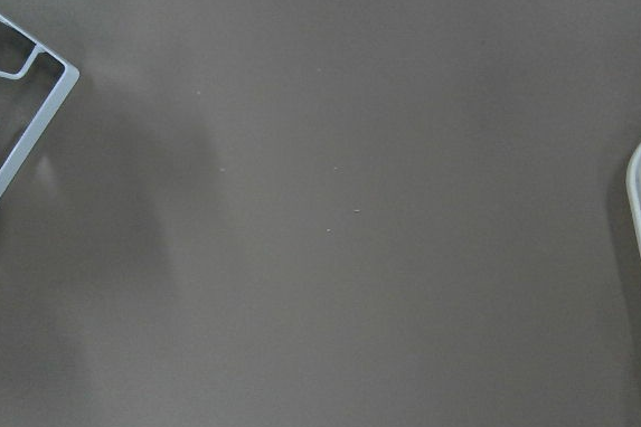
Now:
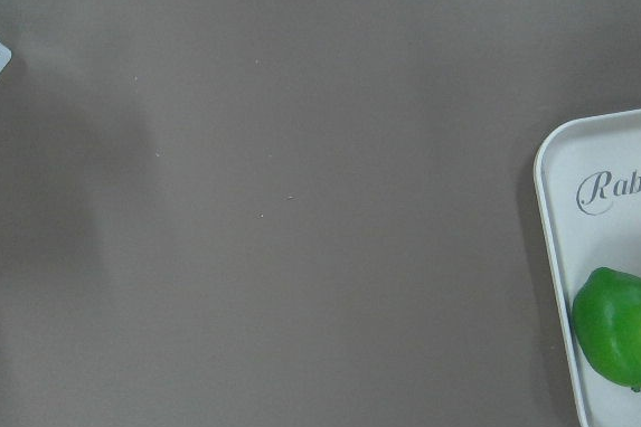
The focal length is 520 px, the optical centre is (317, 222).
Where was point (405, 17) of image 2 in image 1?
[479, 11]
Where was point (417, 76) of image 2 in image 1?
[493, 76]
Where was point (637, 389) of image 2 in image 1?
out of view
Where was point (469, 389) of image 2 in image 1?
[550, 413]
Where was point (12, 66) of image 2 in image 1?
[81, 85]
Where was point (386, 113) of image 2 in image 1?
[458, 118]
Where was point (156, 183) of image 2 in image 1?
[221, 198]
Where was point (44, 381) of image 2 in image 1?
[121, 392]
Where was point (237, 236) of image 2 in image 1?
[303, 251]
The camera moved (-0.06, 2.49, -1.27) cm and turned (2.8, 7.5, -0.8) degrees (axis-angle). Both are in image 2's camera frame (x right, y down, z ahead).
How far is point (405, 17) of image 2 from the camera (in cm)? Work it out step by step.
In image 1: (479, 11)
Lens distortion: small
Corrected for the turn = (479, 11) rotated by (-2.8, -7.5, 0.8) degrees = (407, 48)
Parallax in y = 48 − 17 = 31 px
Pixels from centre = 48 − 222 = -174 px
Depth = (focal length × move down − pixels from centre × move ahead) / parallax = (520 × 2.49 − (-174) × (-1.27)) / 31 = (1294.8 − 220.98) / 31 = 1073.82 / 31 = 34.6 cm
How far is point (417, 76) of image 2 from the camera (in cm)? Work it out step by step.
In image 1: (493, 76)
Lens distortion: small
Corrected for the turn = (493, 76) rotated by (-2.8, -7.5, 0.8) degrees = (420, 109)
Parallax in y = 109 − 76 = 33 px
Pixels from centre = 109 − 222 = -113 px
Depth = (focal length × move down − pixels from centre × move ahead) / parallax = (520 × 2.49 − (-113) × (-1.27)) / 33 = (1294.8 − 143.51) / 33 = 1151.29 / 33 = 34.9 cm
